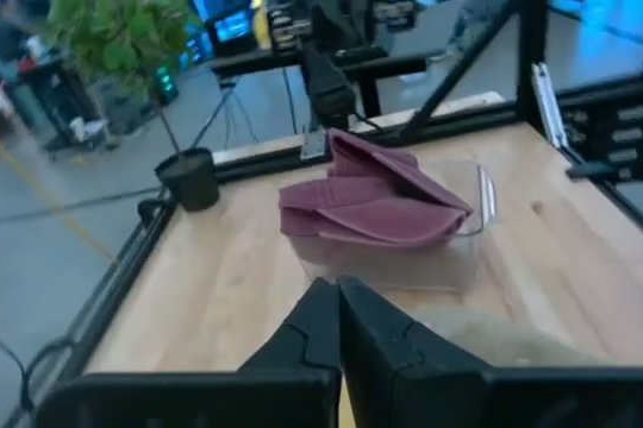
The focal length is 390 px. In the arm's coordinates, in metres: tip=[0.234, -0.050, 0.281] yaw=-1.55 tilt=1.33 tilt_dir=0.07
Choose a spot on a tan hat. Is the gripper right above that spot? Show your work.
Tan hat: at (507, 345)
Going straight down, the gripper lands: below the picture
Gap right in the picture ≈ 0.097 m
Gap up in the picture ≈ 0.082 m
Picture right, in the arm's axes = (cos(yaw), sin(yaw)) = (cos(-1.55), sin(-1.55)) = (0.021, -1.000)
Picture up, in the arm's axes = (-sin(yaw), cos(yaw)) = (1.000, 0.021)
Move = gap right × picture right + gap up × picture up = 0.097 × (0.021, -1.000) + 0.082 × (1.000, 0.021) = (0.084, -0.095) m
New position = tip + move = (0.234, -0.050) + (0.084, -0.095) = (0.318, -0.145) m
Distance to move = √(0.084² + (-0.095)²) = 0.127 m
Lined up (within 0.02 m)? 0.127 ≥ 0.02, so no
